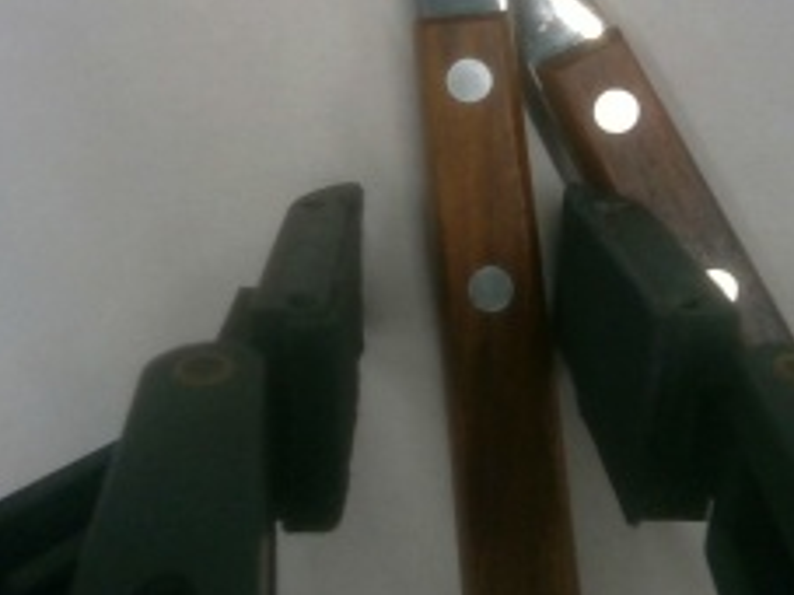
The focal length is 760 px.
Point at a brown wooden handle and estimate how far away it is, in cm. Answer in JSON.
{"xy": [515, 540], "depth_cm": 8.8}
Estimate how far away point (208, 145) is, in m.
0.115
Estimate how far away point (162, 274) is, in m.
0.115
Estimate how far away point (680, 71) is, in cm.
11.0
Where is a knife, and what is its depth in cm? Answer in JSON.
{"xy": [610, 131], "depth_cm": 9.8}
